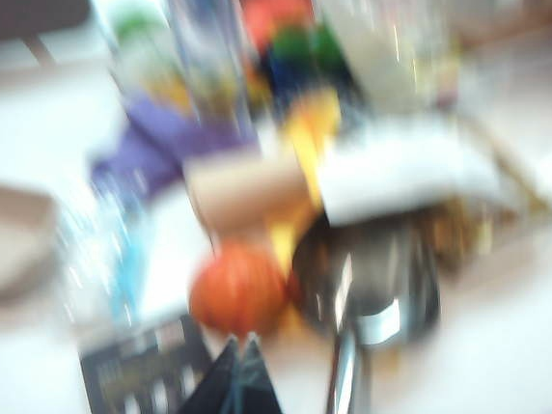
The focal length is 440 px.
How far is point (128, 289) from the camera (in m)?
0.374
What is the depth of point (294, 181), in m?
0.391
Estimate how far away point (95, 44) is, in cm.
69.4
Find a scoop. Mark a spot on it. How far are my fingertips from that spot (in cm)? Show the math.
Where the fingertips would meet: pixel (243, 359), depth ≈ 9.5 cm
Scoop: pixel (365, 276), depth ≈ 34.9 cm
Forward = object depth − fingertip depth = 34.9 − 9.5 = 25.4 cm
Right of the fingertips ≈ 7.2 cm
Down from the fingertips ≈ 3.6 cm
Straight-line distance = √(forward² + right² + down²) = √(25.4² + 7.2² + 3.6²) = 26.6 cm
